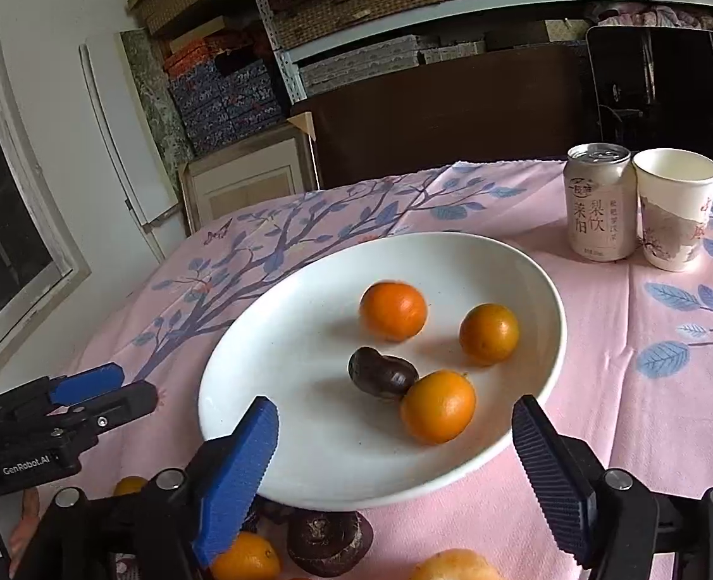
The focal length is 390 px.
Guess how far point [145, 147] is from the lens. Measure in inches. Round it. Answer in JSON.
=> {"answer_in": 53}
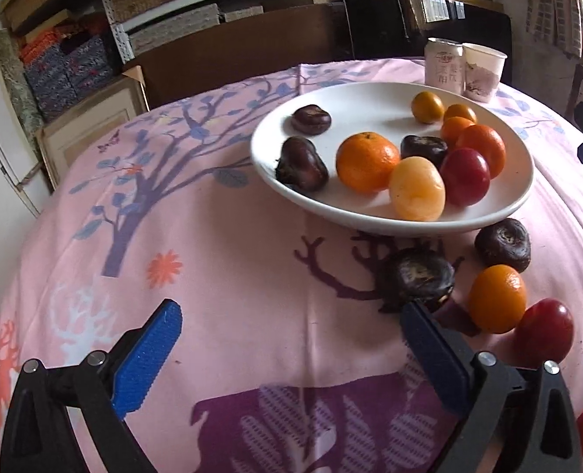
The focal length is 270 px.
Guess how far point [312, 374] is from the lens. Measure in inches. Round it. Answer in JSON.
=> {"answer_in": 5}
